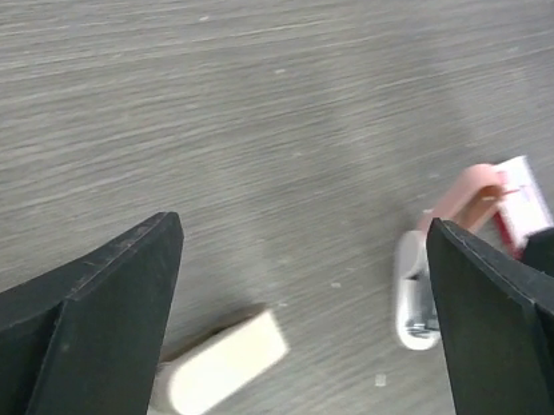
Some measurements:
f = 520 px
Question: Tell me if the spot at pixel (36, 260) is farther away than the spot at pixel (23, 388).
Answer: yep

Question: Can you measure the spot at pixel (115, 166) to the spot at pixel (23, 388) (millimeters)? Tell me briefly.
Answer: Just about 207 millimeters.

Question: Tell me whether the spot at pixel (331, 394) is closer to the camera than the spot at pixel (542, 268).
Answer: nope

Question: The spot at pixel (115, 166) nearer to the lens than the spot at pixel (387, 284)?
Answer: yep

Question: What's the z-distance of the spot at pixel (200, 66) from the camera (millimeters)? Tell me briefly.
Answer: About 295 millimeters from the camera.

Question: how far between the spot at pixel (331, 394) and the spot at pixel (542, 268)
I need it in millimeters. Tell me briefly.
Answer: Straight line: 132 millimeters.

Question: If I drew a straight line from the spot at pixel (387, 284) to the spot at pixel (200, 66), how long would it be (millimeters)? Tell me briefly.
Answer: My estimate is 167 millimeters.

